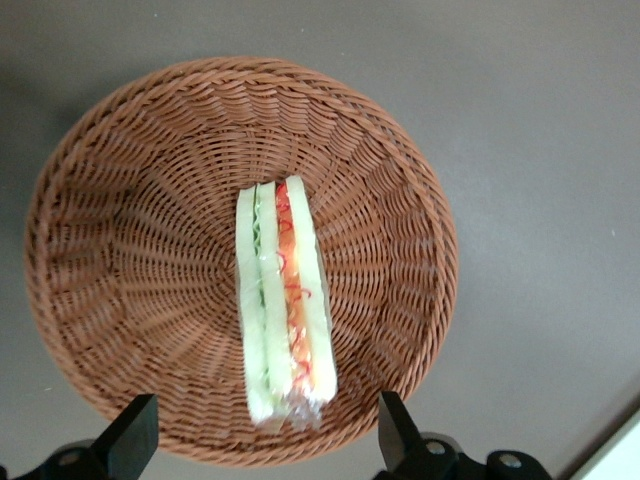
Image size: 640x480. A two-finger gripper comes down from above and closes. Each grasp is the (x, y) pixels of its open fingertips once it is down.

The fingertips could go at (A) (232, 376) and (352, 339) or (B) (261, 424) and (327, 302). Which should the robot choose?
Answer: A

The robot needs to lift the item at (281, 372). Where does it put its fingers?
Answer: [[236, 356], [345, 346]]

